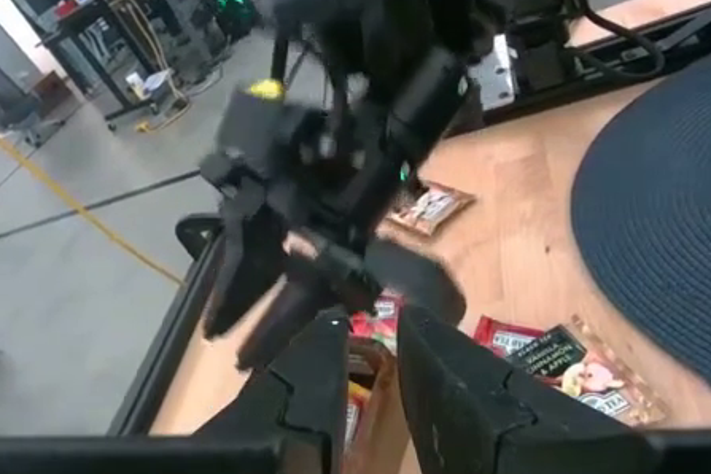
### If the gripper moves 8 inches in the direction it points, is it still short of the brown sachet at (x=567, y=358), or not? Answer in JSON.
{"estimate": false}

### In the wrist cam view, is the brown sachet at (x=567, y=358) up or down from where the gripper points, and by how much? Answer in inches. Answer in JSON. Count down as positive.
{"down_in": 4.8}

### Left/right offset of the brown sachet at (x=567, y=358) with respect to the end effector? Answer in inches. Answer in JSON. Positive means left.
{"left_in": -5.4}

